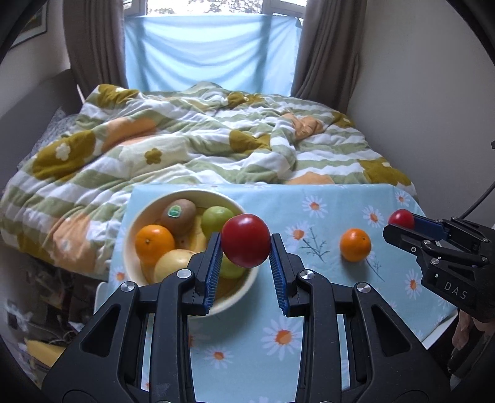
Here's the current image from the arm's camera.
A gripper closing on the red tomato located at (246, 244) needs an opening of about 2.9 centimeters.
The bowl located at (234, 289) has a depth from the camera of 22.2 centimeters.
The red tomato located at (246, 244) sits 10.3 centimeters from the camera.
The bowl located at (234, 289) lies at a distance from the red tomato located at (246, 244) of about 15.5 centimeters.
